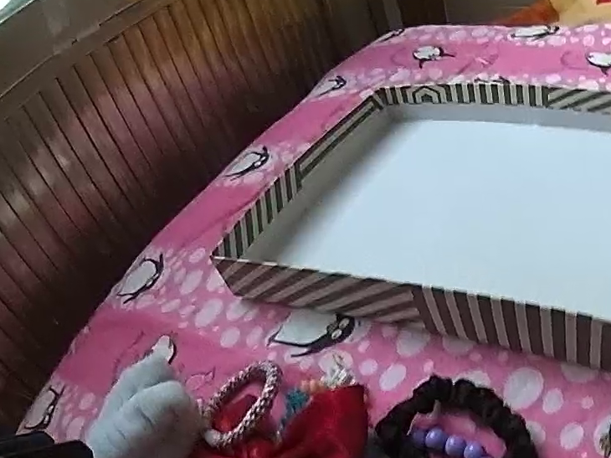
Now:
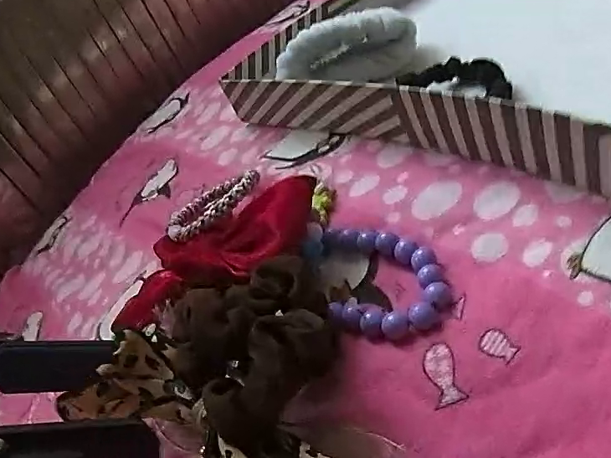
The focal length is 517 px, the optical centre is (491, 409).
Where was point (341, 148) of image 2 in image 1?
[356, 333]
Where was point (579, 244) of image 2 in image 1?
[605, 424]
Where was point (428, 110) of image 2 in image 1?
[450, 305]
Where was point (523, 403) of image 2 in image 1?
out of view
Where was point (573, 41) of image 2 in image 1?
[545, 196]
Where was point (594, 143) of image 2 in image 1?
out of view
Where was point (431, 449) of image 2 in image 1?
out of view
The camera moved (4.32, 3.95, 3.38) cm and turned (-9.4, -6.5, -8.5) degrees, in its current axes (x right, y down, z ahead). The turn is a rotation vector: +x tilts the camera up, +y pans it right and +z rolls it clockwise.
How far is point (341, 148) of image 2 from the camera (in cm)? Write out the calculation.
Same point in image 1: (356, 333)
Lens distortion: too large to triangulate
Depth by eye ≈ 22.9 cm
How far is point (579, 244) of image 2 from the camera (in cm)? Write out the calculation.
Same point in image 1: (605, 424)
Lens distortion: too large to triangulate
Depth by eye ≈ 17.9 cm
